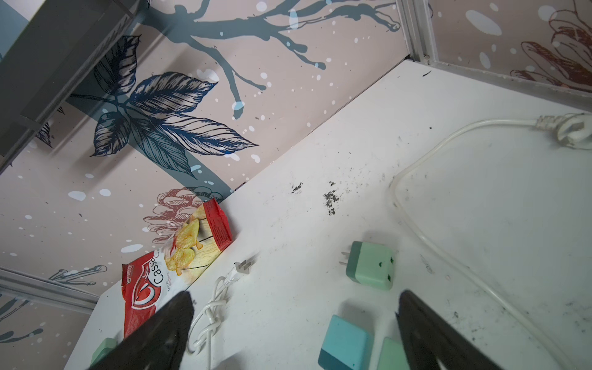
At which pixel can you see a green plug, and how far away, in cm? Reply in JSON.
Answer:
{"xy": [392, 354], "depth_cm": 17.6}

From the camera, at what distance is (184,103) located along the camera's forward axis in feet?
1.521

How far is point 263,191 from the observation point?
0.485 m

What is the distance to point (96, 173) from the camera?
0.506m

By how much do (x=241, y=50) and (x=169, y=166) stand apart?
0.322 m

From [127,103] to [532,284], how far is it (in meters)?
0.659

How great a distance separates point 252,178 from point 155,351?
486 mm

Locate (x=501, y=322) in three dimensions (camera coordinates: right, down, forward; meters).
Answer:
(0.168, 0.107, 0.169)

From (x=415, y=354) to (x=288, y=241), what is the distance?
0.915 feet

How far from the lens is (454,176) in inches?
10.12

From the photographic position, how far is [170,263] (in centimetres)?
44.4

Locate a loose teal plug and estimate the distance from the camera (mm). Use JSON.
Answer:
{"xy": [346, 342], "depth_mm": 199}

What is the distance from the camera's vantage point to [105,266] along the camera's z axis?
659mm

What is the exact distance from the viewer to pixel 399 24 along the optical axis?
1.489 feet

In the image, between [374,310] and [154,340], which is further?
[374,310]

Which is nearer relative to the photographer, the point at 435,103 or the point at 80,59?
the point at 80,59

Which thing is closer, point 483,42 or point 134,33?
point 483,42

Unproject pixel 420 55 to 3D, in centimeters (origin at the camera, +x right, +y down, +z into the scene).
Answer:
(28.2, -26.8, 46.9)

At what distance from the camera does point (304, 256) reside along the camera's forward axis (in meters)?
0.316
